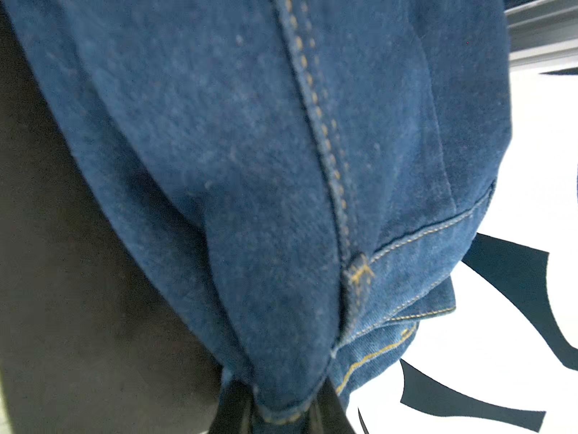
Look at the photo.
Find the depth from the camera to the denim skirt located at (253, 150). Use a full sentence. Seen from the camera, the denim skirt located at (253, 150) lies at a depth of 53 mm.
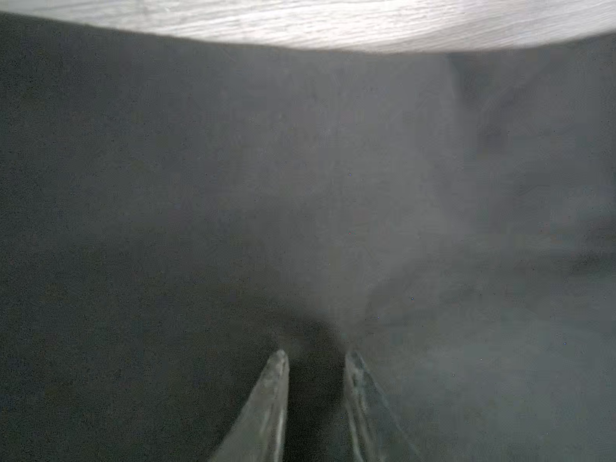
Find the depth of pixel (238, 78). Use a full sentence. Seen from the camera, pixel (238, 78) lies at a depth of 118 mm.
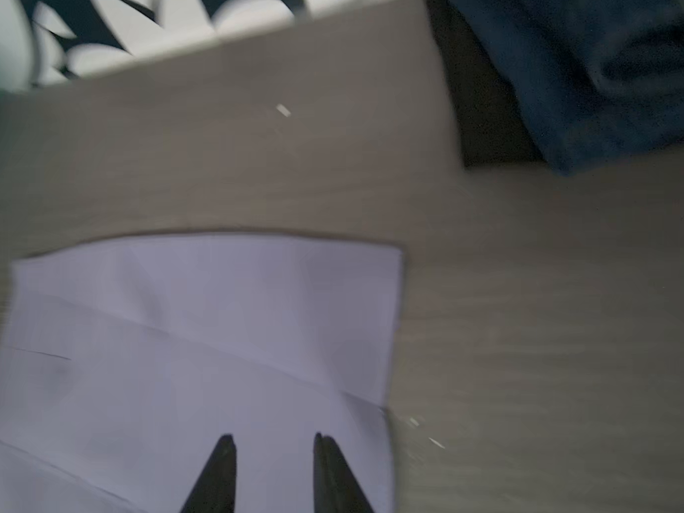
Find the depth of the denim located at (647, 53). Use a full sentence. Seen from the camera, the denim located at (647, 53) lies at a depth of 226 mm.
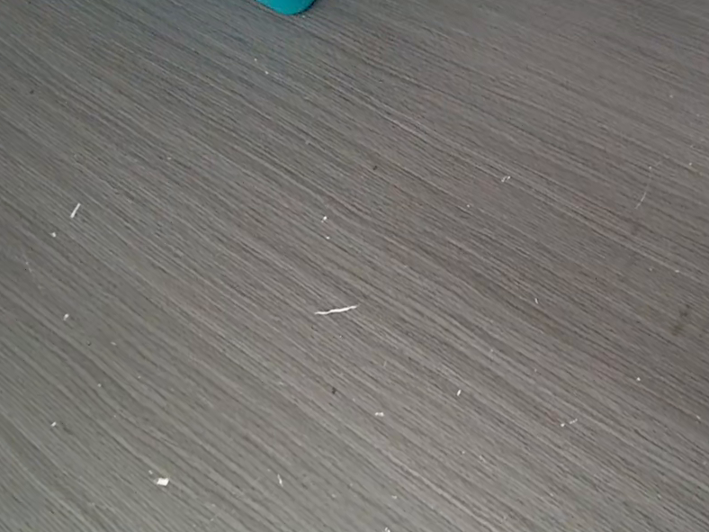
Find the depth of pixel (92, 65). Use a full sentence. Seen from the camera, pixel (92, 65) lies at a depth of 483 mm.
